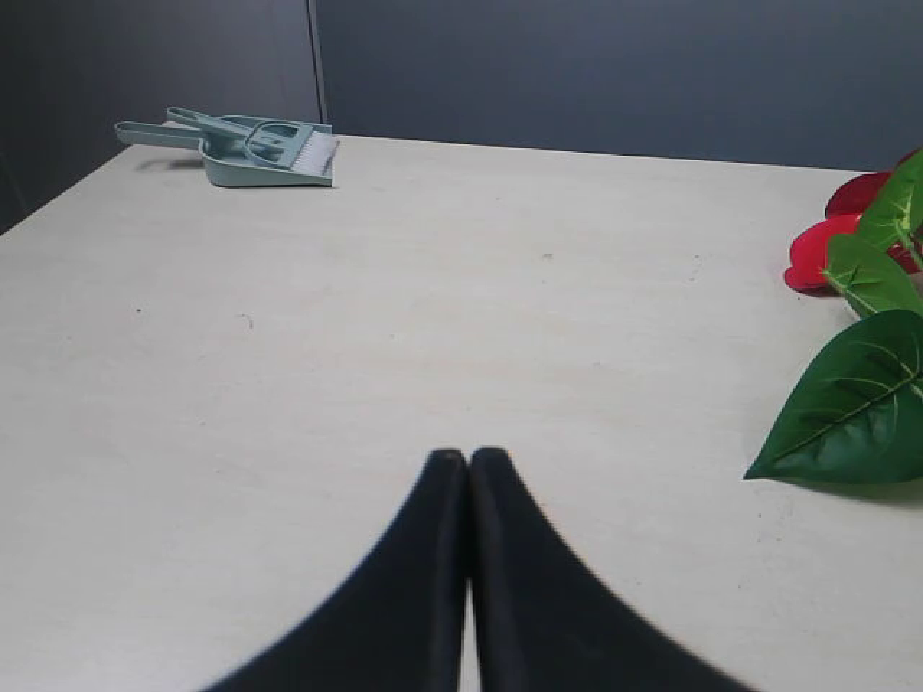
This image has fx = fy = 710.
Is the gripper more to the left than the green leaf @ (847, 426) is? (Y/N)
Y.
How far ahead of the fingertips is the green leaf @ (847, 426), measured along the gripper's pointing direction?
19.2 centimeters ahead.
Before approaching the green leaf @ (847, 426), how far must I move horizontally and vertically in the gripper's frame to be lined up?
It's 17.8 centimeters to the right and 9.3 centimeters down in the gripper's frame.
